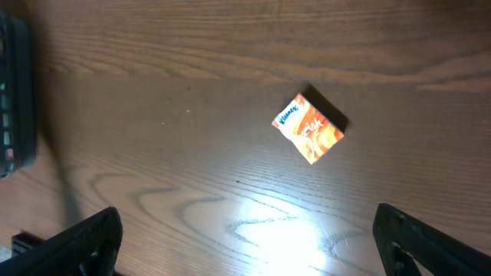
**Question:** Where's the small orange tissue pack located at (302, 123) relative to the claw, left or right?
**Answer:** right

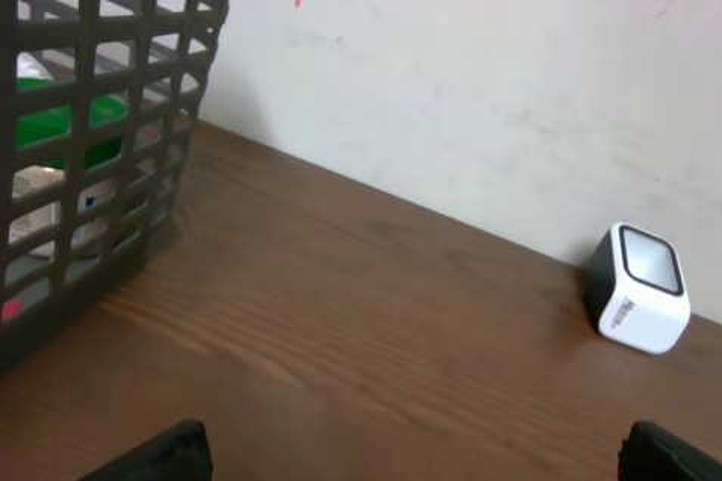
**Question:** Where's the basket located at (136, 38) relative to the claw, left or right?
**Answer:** left

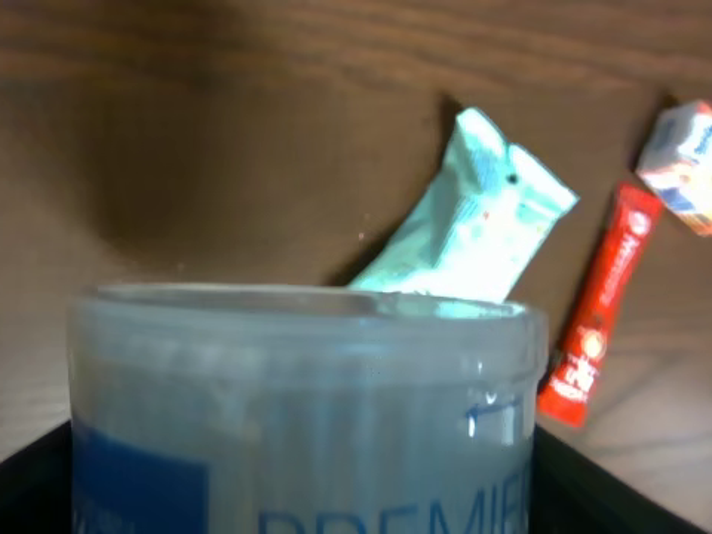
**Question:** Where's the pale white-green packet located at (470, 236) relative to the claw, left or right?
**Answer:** right

